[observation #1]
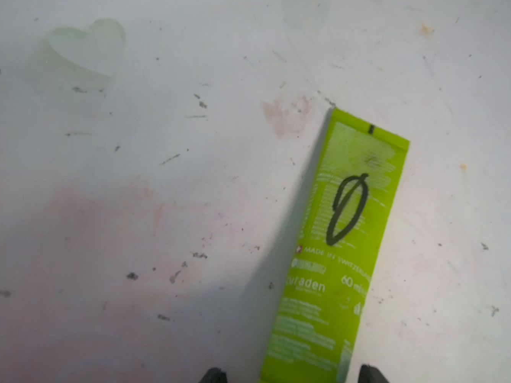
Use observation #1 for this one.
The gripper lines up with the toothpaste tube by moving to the right.
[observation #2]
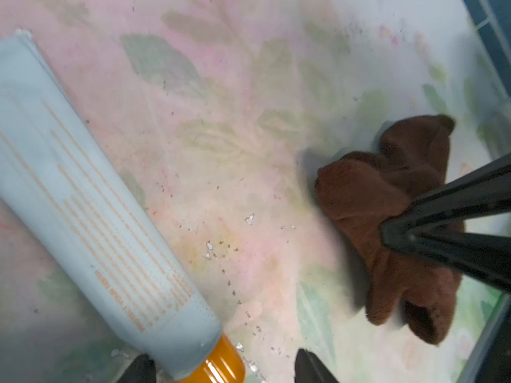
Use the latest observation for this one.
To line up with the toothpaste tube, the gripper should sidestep left.
